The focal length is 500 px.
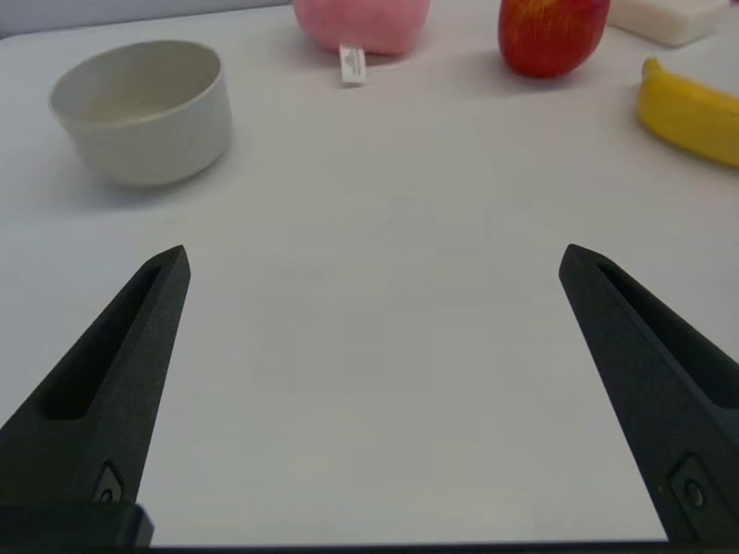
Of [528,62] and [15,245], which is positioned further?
[528,62]

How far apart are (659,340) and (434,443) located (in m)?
0.133

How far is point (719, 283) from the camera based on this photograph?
0.263 m

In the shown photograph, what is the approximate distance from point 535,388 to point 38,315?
0.256 meters

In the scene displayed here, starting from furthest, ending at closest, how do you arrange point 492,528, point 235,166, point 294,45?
point 294,45
point 235,166
point 492,528

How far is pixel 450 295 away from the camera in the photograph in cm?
25.9

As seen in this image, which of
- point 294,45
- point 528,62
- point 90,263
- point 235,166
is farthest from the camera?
point 294,45

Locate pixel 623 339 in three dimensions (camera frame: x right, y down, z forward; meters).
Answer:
(0.049, 0.012, 0.099)

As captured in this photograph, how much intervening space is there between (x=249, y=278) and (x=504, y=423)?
0.486 feet

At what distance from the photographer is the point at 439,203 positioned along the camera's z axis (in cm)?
30.5

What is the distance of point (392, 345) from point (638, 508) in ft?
0.376

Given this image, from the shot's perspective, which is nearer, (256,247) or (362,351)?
(362,351)

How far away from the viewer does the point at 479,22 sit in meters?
0.469

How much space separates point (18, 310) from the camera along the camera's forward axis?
258mm

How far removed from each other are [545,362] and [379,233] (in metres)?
0.114

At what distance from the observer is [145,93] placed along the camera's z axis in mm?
359

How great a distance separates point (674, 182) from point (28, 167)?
1.433 ft

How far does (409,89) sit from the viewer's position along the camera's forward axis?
395 mm

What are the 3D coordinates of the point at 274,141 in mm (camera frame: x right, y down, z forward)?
(-69, -98, 354)

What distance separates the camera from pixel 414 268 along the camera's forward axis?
10.68 inches

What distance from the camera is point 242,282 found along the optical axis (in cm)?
26.7

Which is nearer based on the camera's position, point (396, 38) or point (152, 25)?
point (396, 38)

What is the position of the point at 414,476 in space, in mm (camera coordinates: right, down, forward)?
(18, 80, 201)
